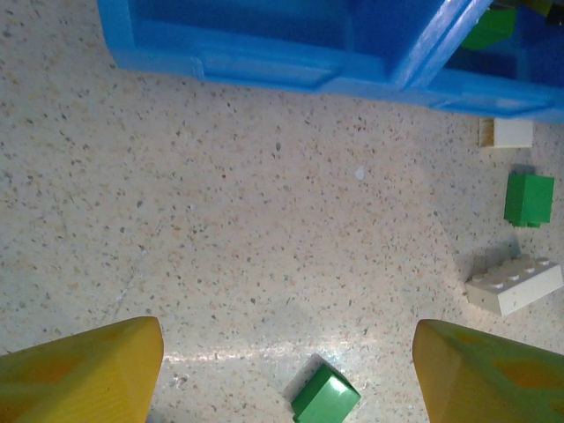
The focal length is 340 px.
Turn the image a quarter turn anticlockwise: which of the green cube brick at (529, 198) or the long cream brick at (513, 286) is then nearer the left-hand edge?
Answer: the green cube brick
Listing them left to right as the camera sees them, which should I name first, the small cream brick at (508, 132) or the tilted green brick at (324, 397)?
Answer: the tilted green brick
If this image were shown on a transparent display and viewed from its front, is the tilted green brick at (324, 397) to the left or right of the green cube brick at (529, 198)?
Answer: left
Is the pixel column number of the small cream brick at (508, 132) higher than that of the image's centre column?
Answer: yes
If this image is rotated 90 degrees counterclockwise, would the long cream brick at (513, 286) end up above or below the gripper?
Answer: above
If you index the photo as a matrix with rows counted from the top, does the long cream brick at (513, 286) sit in a later row than the tilted green brick at (324, 397)?
Answer: no
